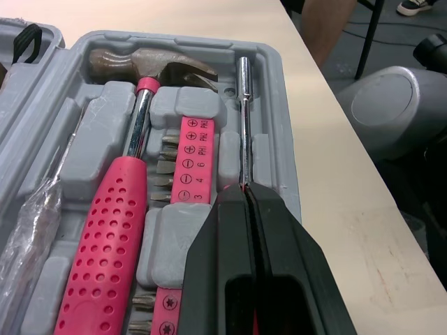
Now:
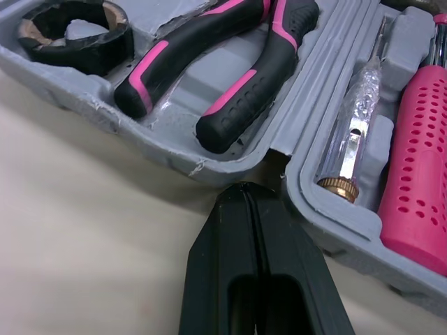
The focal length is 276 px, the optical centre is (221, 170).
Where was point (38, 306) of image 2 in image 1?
out of view
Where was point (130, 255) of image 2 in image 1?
out of view
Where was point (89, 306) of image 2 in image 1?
out of view
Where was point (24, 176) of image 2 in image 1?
out of view
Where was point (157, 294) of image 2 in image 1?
out of view
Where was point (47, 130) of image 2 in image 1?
out of view
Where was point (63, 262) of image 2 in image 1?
out of view
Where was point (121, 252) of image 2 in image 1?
out of view
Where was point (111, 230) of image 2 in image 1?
out of view
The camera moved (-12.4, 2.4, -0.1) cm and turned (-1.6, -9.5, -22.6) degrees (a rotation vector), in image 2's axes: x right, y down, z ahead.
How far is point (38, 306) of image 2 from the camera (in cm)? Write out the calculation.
In image 1: out of view, so can't triangulate
Depth by eye ≈ 7.6 cm
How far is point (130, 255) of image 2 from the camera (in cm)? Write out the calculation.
In image 1: out of view, so can't triangulate
Depth by eye ≈ 8.3 cm
